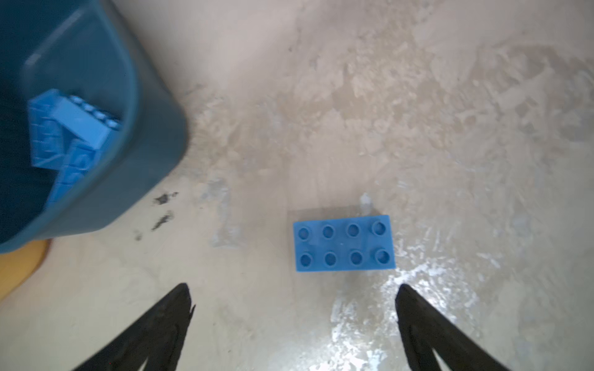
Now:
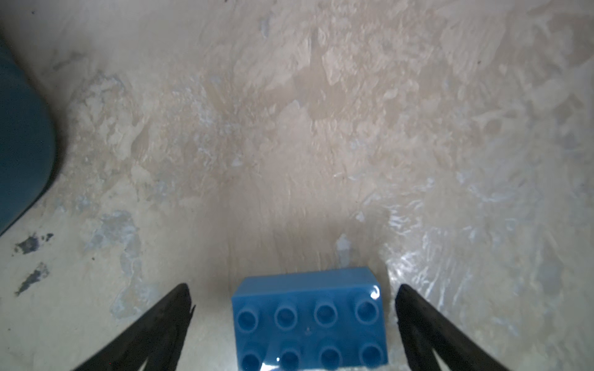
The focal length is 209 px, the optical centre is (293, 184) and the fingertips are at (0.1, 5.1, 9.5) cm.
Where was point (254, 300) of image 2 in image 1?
[307, 223]
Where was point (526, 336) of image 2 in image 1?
[505, 268]
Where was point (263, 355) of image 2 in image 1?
[313, 256]
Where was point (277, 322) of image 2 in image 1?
[322, 234]
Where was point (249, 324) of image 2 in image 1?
[304, 236]
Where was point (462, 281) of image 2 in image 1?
[453, 226]
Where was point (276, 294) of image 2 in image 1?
[321, 221]
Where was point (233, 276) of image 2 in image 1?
[290, 221]
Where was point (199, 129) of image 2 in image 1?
[271, 127]
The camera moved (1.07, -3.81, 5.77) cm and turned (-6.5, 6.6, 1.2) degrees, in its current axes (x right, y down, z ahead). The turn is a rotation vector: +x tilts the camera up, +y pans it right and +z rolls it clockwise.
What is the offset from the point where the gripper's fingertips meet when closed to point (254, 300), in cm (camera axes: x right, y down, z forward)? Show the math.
Same point in image 1: (307, 223)
Lens distortion: small
Corrected for the turn = (307, 223) rotated by (6.5, -6.6, -1.2) degrees = (283, 199)
Disparity in y = 199 - 300 = -101 px
Pixels from centre = 199 - 184 = 15 px
Depth = (focal length * move down - pixels from centre * move ahead) / disparity = (209 * (-3.81) - 15 * 5.77) / (-101) = (-796.29 - 86.55) / (-101) = -882.84 / (-101) = 8.7 cm
Right of the camera ~ -1.6 cm
Down from the camera ~ 4.6 cm
Offset = (right, down, depth) - fingertips = (-1.6, 4.6, 8.7) - (0.1, 5.1, 9.5) = (-1.7, -0.5, -0.8) cm
Would closing now pinch that exact spot? yes
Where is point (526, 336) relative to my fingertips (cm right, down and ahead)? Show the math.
Same point in image 1: (505, 268)
Lens distortion: small
Corrected for the turn = (505, 268) rotated by (6.5, -6.6, -1.2) degrees = (456, 231)
Disparity in y = 231 - 336 = -105 px
Pixels from centre = 231 - 184 = 47 px
Depth = (focal length * move down - pixels from centre * move ahead) / disparity = (209 * (-3.81) - 47 * 5.77) / (-105) = (-796.29 - 271.19) / (-105) = -1067.48 / (-105) = 10.2 cm
Right of the camera ~ 11.4 cm
Down from the camera ~ 7.0 cm
Offset = (right, down, depth) - fingertips = (11.4, 7.0, 10.2) - (0.1, 5.1, 9.5) = (11.3, 1.9, 0.7) cm
Would closing now pinch that exact spot? no
